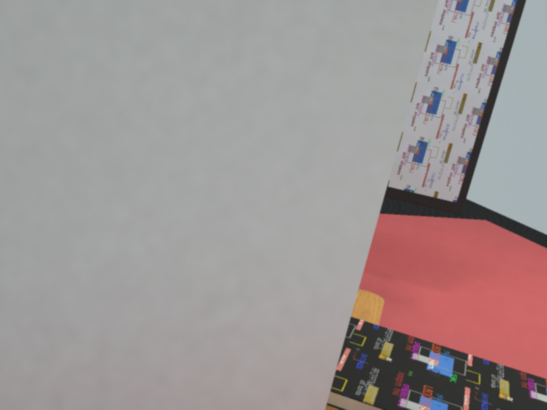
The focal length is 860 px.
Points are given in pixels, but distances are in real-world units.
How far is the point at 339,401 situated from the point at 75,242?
33.8cm

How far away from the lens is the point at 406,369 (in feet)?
2.350

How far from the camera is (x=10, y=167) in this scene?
1.098 ft

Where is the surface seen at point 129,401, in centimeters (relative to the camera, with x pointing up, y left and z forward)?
(-9.5, 6.9, 41.0)

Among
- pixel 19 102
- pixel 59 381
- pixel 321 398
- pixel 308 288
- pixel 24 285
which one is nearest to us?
pixel 19 102

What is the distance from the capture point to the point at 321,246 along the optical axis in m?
0.453

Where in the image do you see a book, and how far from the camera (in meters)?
(433, 377), 0.713 meters

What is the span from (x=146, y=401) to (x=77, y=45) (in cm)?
18.0

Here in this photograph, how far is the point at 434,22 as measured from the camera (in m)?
0.892

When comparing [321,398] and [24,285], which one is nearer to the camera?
[24,285]

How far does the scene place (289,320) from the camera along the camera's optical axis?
0.458 meters

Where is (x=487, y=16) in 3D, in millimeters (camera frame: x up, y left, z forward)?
(193, -219, 889)

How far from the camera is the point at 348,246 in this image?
1.528 ft

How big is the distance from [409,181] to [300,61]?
54.7 cm

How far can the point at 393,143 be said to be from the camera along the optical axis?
0.460 meters

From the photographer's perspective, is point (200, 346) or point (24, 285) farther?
point (200, 346)

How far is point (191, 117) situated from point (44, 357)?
4.88 inches

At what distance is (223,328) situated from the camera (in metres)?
0.431
